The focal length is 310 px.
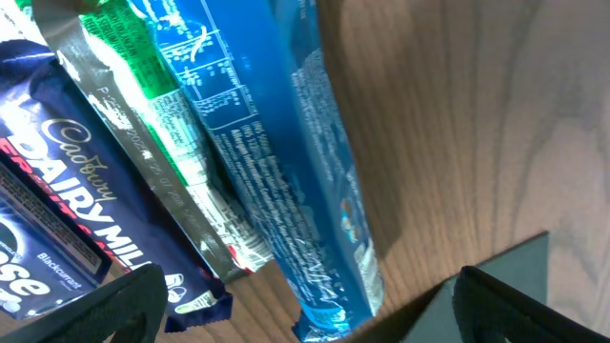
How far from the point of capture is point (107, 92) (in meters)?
0.098

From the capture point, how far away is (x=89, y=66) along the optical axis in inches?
3.65

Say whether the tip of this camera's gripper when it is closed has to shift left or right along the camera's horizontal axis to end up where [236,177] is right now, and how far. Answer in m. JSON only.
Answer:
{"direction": "left", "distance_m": 0.022}

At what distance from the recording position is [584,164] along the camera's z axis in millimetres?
192

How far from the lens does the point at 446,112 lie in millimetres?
152

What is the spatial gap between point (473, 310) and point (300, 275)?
0.064 meters

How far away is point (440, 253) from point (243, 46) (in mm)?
186

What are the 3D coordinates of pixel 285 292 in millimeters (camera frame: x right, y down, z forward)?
(-14, 76, 193)

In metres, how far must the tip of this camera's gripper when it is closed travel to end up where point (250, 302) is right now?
0.112

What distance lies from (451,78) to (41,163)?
0.167 metres

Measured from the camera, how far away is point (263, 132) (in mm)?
94

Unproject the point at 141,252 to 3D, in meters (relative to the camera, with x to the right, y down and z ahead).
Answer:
(-0.071, 0.034, 0.131)

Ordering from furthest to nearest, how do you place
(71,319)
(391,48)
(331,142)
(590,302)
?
(590,302)
(391,48)
(331,142)
(71,319)

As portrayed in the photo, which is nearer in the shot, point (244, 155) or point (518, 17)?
point (244, 155)

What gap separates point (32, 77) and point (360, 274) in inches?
5.30

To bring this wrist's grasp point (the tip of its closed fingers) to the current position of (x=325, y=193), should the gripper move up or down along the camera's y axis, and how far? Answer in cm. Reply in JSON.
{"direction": "up", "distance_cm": 2.6}

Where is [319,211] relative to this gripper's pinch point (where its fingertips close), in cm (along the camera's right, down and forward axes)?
(0.5, -2.0, 1.3)

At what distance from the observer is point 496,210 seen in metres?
0.196

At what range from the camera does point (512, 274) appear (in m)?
0.233

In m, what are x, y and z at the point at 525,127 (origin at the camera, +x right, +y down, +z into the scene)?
(0.119, -0.024, 0.167)

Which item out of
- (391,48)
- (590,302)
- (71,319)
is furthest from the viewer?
(590,302)

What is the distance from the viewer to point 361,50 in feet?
0.420

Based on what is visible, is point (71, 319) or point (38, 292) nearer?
point (71, 319)

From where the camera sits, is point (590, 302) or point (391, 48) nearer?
point (391, 48)

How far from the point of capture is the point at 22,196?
10.8 centimetres

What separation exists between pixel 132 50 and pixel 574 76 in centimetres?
20.1
